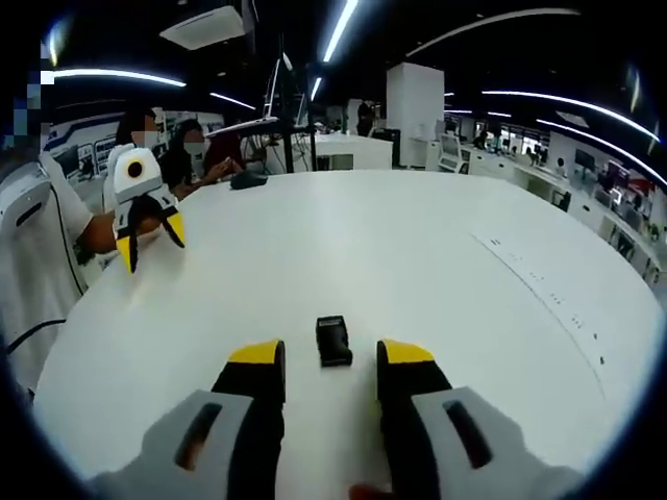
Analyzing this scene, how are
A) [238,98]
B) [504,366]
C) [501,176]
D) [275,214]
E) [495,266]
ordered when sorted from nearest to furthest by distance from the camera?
[504,366]
[495,266]
[275,214]
[501,176]
[238,98]

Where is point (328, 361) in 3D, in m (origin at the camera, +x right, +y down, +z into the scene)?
(-0.003, 0.068, 0.121)

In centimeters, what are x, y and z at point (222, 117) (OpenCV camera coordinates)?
(-306.5, -366.8, 474.1)

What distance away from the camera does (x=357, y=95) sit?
4.79 m

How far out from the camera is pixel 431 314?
0.15 metres

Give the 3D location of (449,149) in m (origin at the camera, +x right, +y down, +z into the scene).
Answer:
(1.626, -1.395, 2.538)

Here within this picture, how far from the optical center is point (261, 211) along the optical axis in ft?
1.16

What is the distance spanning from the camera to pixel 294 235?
27.4cm

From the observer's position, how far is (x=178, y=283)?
0.631 ft

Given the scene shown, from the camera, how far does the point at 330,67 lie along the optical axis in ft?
12.63

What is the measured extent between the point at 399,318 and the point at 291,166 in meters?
1.00

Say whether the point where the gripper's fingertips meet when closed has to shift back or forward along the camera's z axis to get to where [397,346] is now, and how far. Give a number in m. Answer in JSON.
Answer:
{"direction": "back", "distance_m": 0.029}

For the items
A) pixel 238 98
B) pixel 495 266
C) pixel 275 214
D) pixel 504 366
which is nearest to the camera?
pixel 504 366

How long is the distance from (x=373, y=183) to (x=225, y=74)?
18.065ft

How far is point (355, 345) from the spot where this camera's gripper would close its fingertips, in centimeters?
1.4

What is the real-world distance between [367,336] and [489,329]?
99 millimetres

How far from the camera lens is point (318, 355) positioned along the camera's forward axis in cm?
13.1

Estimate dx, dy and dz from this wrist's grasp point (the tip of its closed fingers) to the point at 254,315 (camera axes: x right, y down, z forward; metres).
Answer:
(-0.073, -0.003, 0.034)

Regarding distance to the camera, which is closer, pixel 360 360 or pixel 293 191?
pixel 360 360

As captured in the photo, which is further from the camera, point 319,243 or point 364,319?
point 319,243

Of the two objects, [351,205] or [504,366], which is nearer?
[504,366]

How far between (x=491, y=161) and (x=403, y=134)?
238.9cm

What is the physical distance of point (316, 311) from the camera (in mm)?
165

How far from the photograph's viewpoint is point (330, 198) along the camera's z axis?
39.9 centimetres

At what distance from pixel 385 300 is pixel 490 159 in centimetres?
277.5

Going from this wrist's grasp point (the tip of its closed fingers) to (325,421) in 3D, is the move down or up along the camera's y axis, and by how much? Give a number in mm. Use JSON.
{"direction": "down", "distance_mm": 37}

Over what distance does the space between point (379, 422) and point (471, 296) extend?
0.14 meters
